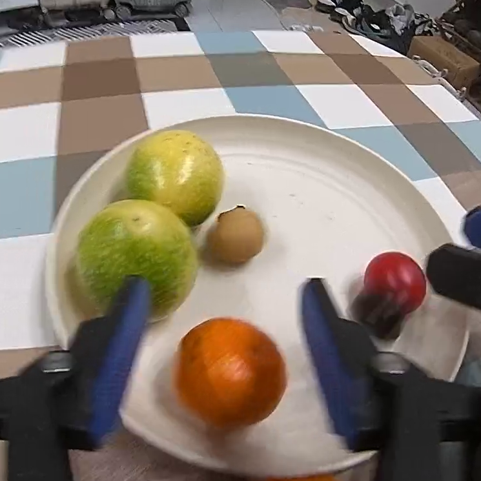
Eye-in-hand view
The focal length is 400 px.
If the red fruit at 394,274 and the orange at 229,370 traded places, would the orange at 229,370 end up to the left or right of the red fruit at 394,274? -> right
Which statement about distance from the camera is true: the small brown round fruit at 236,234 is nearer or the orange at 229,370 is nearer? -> the orange is nearer
